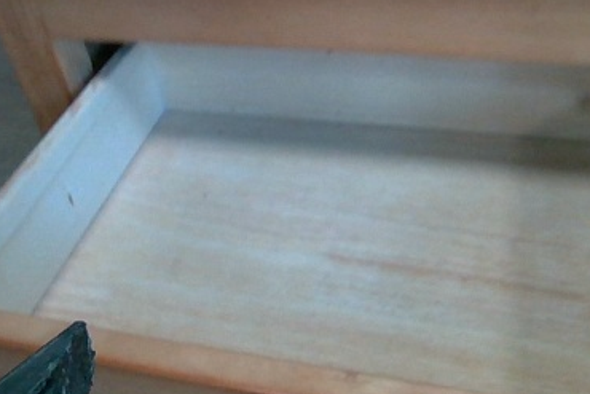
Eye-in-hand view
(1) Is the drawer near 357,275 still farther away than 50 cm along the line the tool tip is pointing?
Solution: no
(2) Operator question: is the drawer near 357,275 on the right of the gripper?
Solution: yes
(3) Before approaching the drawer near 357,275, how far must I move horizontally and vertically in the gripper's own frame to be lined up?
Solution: right by 3.1 cm; down by 15.7 cm
